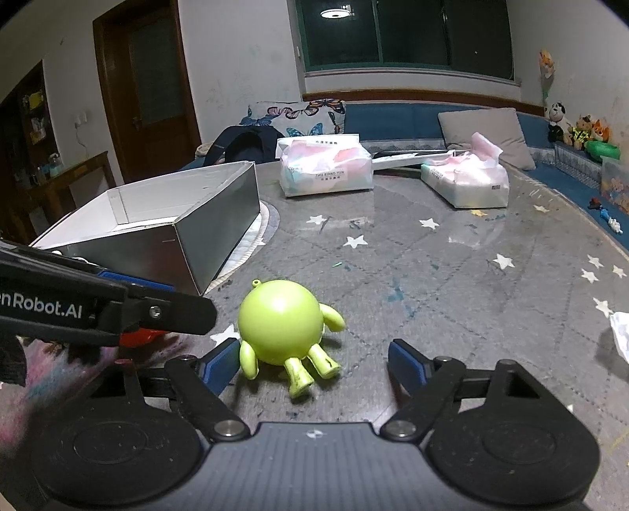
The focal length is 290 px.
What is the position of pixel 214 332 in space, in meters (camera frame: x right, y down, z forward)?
(-0.075, 0.044, 0.202)

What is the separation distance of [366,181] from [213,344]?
29.3cm

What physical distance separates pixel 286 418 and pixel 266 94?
2.07m

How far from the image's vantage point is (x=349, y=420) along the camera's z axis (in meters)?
0.14

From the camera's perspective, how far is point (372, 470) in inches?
1.69

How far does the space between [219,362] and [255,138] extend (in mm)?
1343

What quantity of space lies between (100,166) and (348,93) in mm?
2146

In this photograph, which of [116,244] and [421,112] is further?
[421,112]

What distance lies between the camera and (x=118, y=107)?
1752mm

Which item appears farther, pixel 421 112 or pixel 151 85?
pixel 151 85

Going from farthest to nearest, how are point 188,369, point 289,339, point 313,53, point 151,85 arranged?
1. point 313,53
2. point 151,85
3. point 289,339
4. point 188,369

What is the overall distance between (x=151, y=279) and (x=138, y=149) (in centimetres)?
257.5

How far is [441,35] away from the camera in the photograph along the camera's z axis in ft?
6.01

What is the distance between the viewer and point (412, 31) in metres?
1.85

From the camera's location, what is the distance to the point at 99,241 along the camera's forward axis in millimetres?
211

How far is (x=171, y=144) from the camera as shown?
2.06 m

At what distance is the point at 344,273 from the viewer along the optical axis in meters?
0.24

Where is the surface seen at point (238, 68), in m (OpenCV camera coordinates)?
(-0.534, -1.396, 1.595)

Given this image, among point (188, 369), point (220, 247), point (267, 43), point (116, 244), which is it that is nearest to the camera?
point (188, 369)

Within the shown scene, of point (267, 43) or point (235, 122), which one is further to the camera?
point (235, 122)

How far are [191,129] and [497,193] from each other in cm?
216.1

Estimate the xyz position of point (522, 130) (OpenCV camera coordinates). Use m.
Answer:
(1.464, -1.004, 1.505)

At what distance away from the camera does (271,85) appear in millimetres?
1687
